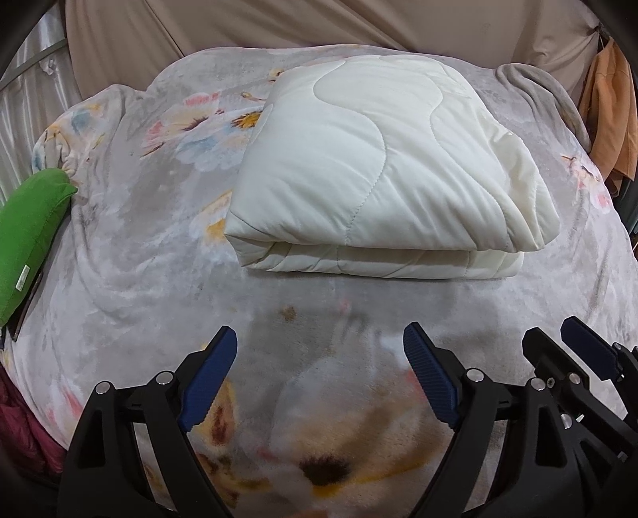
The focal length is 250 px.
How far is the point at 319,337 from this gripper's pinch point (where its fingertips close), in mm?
56

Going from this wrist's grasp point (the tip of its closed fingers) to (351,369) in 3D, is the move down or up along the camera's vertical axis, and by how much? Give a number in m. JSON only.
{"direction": "down", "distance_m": 0.046}

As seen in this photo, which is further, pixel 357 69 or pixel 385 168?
pixel 357 69

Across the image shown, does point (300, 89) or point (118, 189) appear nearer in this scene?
point (300, 89)

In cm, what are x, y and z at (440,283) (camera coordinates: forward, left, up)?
(19.6, -10.6, -2.1)

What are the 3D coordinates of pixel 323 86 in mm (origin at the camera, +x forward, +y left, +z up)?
(168, -3, 143)

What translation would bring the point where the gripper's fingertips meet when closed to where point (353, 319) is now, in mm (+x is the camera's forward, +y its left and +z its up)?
(55, -26, -12)

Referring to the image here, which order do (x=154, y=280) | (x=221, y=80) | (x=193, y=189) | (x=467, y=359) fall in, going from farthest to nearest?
1. (x=221, y=80)
2. (x=193, y=189)
3. (x=154, y=280)
4. (x=467, y=359)

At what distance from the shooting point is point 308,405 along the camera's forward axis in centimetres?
15.4

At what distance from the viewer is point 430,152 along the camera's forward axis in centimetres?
13.1

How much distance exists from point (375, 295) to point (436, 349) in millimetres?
105

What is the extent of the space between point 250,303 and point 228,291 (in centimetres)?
2.5

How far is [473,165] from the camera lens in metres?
0.129

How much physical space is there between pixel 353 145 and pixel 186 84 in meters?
0.571

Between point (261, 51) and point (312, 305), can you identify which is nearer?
point (312, 305)

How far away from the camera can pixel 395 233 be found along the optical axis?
0.457 ft

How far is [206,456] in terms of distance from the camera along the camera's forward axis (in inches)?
5.10

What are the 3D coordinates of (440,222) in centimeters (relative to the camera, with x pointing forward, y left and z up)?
(13.2, -7.2, 2.2)

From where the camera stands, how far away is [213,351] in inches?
3.49

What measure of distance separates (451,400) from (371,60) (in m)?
0.274

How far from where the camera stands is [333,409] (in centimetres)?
15.1

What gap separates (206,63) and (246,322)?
0.641 metres

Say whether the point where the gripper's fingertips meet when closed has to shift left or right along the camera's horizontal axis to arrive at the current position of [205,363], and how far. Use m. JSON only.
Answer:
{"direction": "left", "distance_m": 0.043}

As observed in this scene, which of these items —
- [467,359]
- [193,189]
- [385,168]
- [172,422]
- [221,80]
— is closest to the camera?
[172,422]

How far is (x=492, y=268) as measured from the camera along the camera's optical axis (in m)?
0.175

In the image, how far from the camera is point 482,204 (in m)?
0.123

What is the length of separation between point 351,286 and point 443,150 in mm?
126
